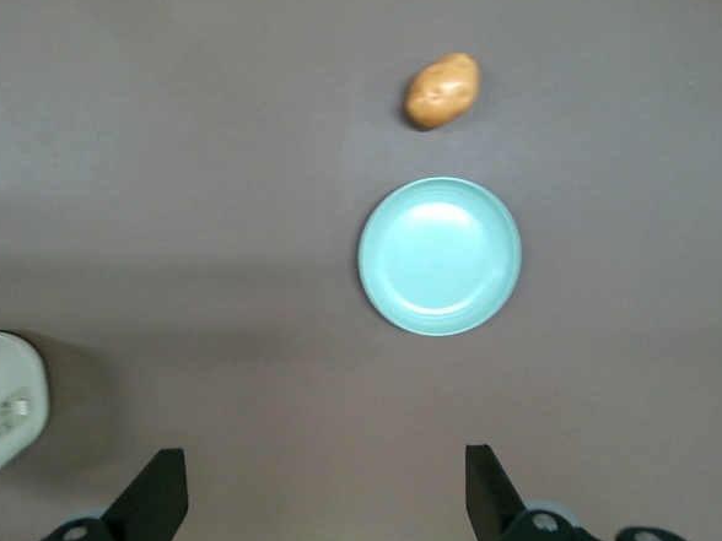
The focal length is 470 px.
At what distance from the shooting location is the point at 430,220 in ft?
1.884

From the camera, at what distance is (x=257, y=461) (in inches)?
24.54

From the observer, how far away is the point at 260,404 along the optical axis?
61.2 centimetres

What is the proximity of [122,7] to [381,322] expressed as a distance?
0.476 m

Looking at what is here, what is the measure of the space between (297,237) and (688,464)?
62.5 centimetres

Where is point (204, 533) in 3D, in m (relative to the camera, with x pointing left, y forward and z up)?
(0.215, 0.637, -0.361)

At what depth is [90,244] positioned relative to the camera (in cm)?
57.5

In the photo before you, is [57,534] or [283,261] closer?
[57,534]

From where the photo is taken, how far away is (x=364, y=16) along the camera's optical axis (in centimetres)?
55.1

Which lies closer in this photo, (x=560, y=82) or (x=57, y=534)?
(x=57, y=534)

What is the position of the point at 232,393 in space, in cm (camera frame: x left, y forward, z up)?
(16.6, 60.8, -15.9)

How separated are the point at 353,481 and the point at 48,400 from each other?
409 mm

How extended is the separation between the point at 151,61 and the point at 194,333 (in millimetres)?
327

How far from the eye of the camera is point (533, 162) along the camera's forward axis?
58.3 centimetres

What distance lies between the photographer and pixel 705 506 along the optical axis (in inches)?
26.09

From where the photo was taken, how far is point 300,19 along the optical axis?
54.9 cm

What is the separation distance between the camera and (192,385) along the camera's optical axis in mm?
605

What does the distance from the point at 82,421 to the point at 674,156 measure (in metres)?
0.828

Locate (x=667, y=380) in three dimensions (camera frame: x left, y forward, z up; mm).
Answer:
(-414, 631, -150)

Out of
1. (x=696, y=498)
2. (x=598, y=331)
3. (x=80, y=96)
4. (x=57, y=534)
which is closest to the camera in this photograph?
(x=57, y=534)

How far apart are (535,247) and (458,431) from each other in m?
0.263

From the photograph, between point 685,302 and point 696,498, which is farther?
point 696,498

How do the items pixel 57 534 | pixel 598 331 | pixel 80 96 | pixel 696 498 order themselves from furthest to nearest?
1. pixel 696 498
2. pixel 598 331
3. pixel 80 96
4. pixel 57 534
